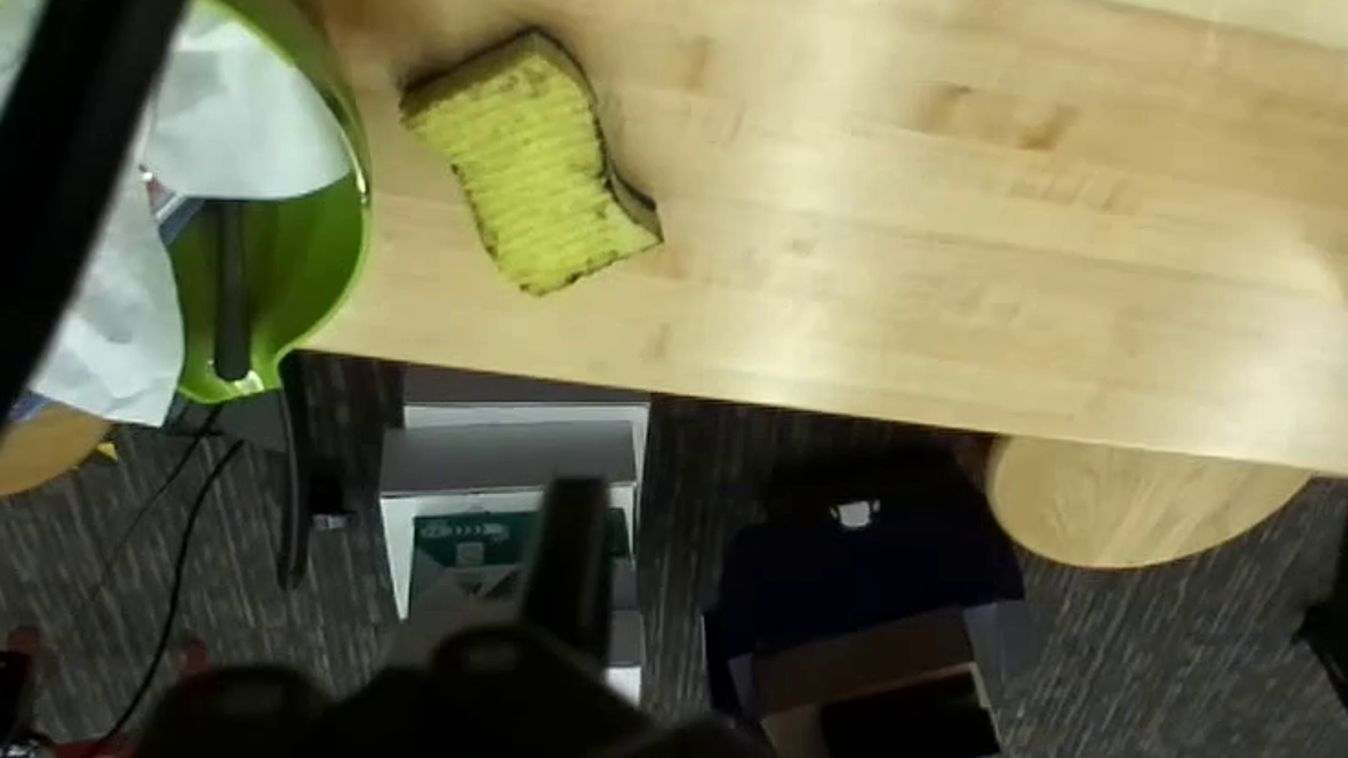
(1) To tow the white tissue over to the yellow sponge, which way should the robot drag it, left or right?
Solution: right
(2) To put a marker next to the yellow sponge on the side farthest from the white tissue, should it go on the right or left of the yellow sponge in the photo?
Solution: right
